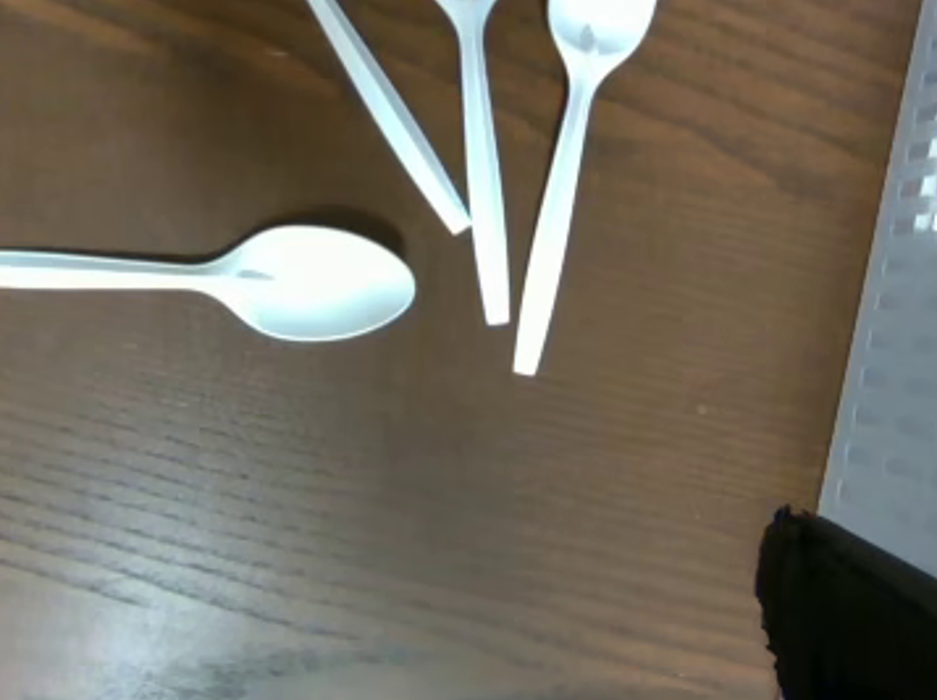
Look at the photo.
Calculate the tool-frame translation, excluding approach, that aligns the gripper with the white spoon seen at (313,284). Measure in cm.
left: 1.3 cm, then down: 5.9 cm

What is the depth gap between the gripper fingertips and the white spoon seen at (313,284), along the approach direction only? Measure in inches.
around 7.0 in

